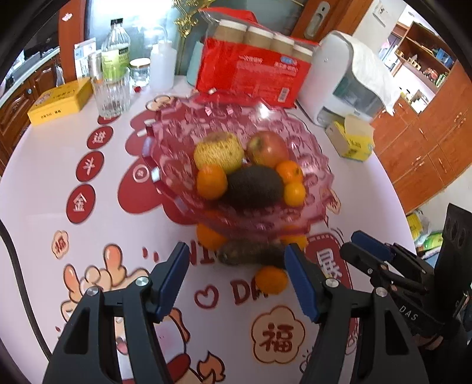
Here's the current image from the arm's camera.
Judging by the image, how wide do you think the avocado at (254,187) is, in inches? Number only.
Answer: 3
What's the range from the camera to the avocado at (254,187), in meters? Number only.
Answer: 0.21
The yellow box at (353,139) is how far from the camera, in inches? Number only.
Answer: 15
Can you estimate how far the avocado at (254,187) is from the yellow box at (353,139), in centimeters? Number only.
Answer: 38
